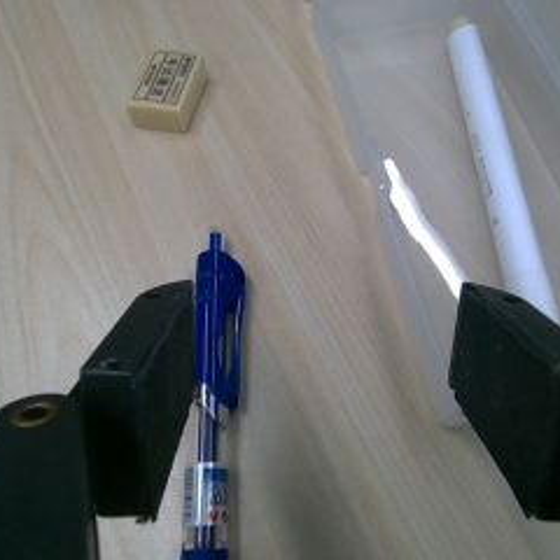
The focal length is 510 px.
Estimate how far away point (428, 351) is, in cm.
15.5
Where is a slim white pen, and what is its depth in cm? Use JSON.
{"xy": [516, 248], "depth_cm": 15.6}
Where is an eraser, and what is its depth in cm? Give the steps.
Pixel: (164, 101)
Opposite edges: (152, 130), (182, 53)
Size in the image = sqrt((182 - 152)^2 + (130 - 53)^2) = 83 px
True size: about 3.4 cm
Depth = focal length * true size / size in the image = 510 * 3.4 / 83 = 20.9 cm
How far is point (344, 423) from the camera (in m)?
0.147
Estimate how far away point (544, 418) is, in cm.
7.2
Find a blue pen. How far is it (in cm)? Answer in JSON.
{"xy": [222, 281], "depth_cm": 15.8}
